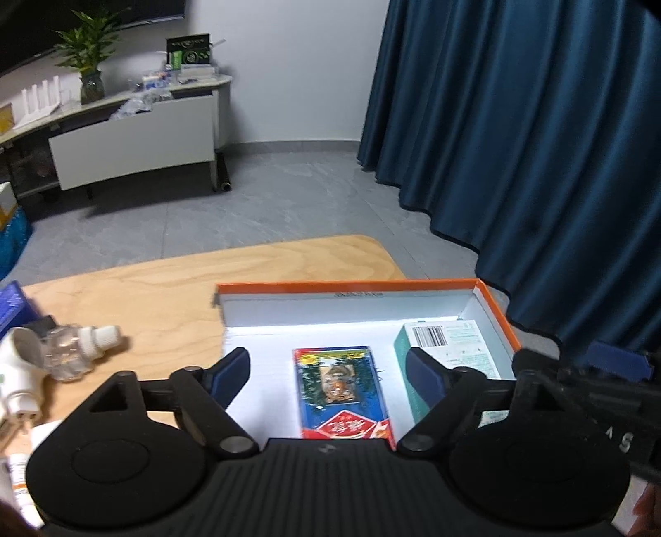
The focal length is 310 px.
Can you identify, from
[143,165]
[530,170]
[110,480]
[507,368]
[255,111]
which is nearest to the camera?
[110,480]

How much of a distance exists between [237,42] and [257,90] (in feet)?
0.854

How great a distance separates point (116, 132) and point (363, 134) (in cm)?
109.6

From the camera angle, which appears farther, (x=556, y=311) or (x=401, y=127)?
(x=401, y=127)

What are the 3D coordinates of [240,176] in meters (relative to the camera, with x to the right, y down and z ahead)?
(-0.384, -0.462, 1.238)

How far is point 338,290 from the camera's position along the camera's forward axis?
0.769 ft

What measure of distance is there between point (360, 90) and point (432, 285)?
1.431m

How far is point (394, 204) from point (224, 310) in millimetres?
1125

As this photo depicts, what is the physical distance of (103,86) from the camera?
30.24 inches

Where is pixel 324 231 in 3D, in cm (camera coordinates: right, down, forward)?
(-1.6, -17.6, 102.6)

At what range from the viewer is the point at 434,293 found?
0.253 meters

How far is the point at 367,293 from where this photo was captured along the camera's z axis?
9.51 inches

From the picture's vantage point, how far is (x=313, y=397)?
0.624 feet

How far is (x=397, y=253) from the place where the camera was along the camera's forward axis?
3.252ft

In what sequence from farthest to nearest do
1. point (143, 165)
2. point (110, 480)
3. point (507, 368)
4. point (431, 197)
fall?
point (431, 197) > point (143, 165) > point (507, 368) > point (110, 480)

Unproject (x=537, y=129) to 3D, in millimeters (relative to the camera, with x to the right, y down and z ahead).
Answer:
(584, -433, 639)

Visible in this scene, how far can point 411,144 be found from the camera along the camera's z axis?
3.732 feet

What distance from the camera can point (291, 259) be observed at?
12.56 inches

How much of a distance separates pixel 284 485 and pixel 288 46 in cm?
148.9

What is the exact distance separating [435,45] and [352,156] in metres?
0.769

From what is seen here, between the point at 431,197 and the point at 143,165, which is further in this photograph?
the point at 431,197

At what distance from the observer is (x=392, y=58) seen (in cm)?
103.9

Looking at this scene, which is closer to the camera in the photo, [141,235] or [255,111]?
[141,235]
